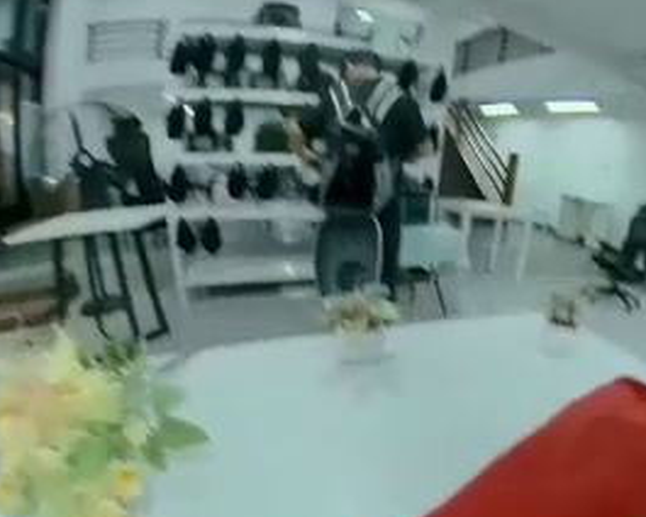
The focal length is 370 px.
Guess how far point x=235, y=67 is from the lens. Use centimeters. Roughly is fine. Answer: 272 centimeters
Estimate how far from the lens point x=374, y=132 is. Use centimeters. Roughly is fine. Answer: 165 centimeters
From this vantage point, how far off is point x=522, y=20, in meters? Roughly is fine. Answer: 3.29 meters
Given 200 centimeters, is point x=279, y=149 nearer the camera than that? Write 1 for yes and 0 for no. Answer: 0
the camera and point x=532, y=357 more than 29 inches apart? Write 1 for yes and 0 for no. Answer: 0
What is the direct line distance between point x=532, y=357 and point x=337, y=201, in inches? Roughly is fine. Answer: 57 inches
